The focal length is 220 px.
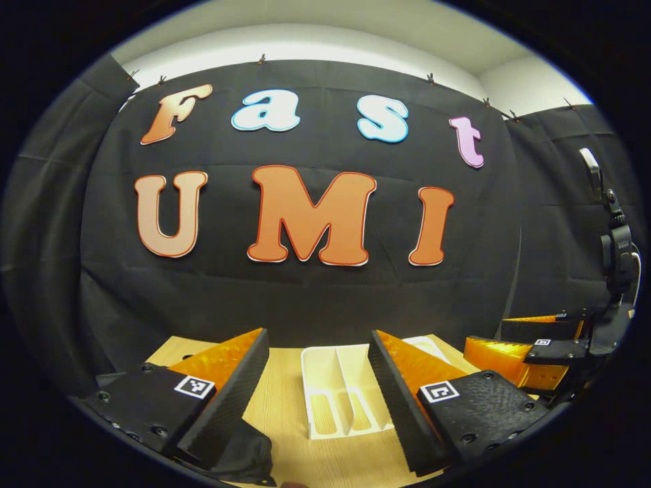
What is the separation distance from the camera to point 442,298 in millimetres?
761

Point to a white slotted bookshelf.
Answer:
[340,392]

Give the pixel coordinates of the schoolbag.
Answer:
(245, 451)

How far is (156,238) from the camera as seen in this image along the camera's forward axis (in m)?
0.59

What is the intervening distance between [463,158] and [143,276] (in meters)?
1.38

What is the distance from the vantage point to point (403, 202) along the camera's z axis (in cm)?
68.4

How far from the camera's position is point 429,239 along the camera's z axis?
71.4cm

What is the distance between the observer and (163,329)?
2.133 feet

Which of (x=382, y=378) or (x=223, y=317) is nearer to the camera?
(x=382, y=378)

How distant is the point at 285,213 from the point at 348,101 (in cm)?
52.6

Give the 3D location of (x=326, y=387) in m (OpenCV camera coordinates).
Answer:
(0.006, 0.457, 0.484)

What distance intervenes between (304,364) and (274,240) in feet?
1.34

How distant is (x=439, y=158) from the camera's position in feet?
2.26

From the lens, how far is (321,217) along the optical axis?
647 millimetres

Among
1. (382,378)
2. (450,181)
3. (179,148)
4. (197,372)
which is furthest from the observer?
(450,181)

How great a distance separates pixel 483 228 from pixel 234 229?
3.204 ft

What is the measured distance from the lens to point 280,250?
0.65 m

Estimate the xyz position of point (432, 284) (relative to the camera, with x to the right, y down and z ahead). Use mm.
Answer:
(410, 173, 745)

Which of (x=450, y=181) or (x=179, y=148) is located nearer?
(x=179, y=148)
